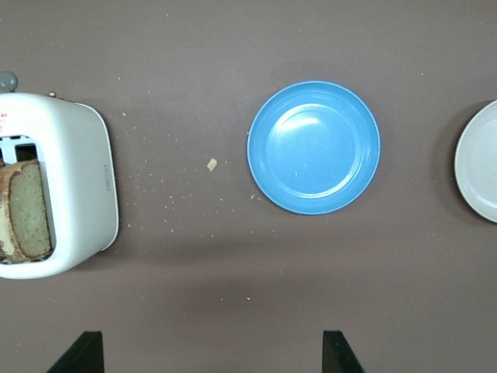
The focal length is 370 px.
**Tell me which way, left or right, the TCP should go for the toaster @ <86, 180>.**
left

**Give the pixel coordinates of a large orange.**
not in view

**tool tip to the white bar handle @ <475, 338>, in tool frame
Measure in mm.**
white bar handle not found

